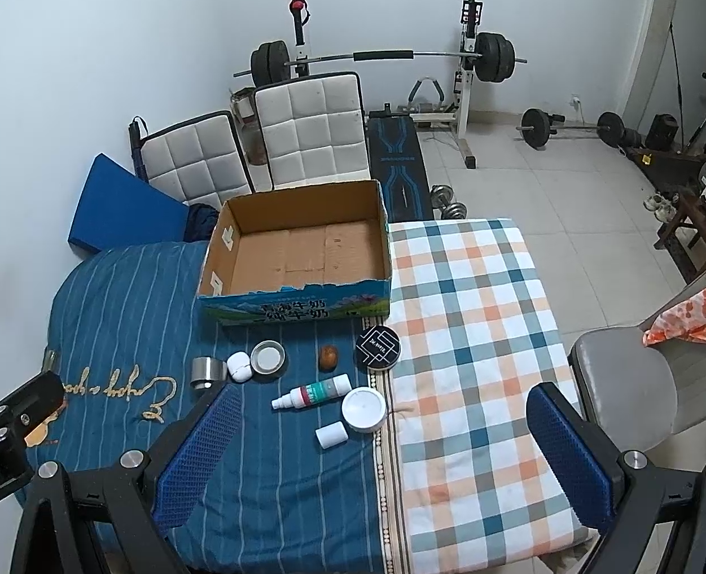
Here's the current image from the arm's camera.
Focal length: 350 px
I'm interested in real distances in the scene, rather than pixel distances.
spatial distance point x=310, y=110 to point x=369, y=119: 3 ft
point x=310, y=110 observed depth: 4 ft
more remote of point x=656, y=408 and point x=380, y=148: point x=380, y=148
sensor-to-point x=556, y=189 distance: 6 ft
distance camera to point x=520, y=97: 7 ft
